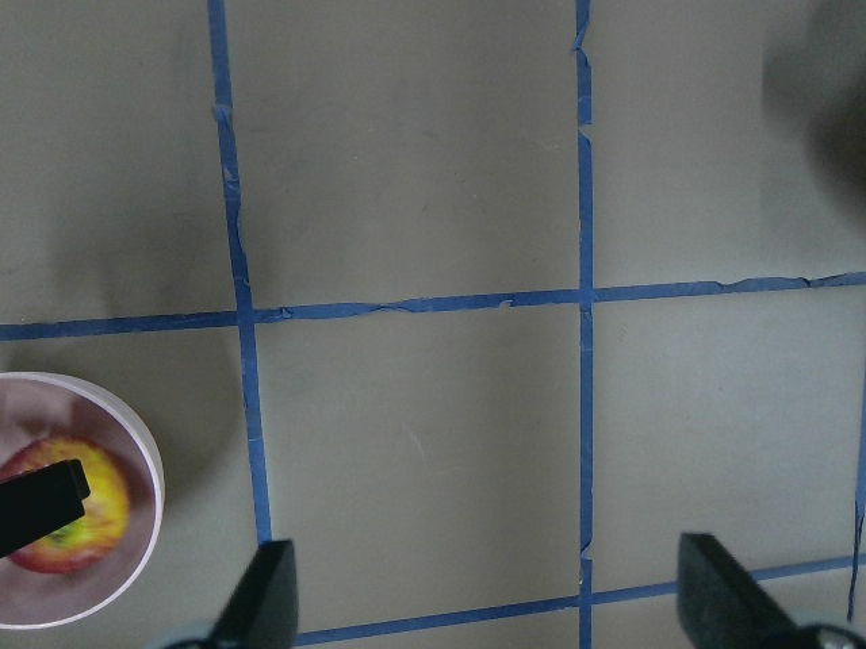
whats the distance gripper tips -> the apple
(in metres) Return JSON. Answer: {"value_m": 0.32}
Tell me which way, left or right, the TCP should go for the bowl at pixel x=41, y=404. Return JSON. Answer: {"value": "left"}
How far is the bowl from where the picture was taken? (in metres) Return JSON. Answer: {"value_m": 0.39}
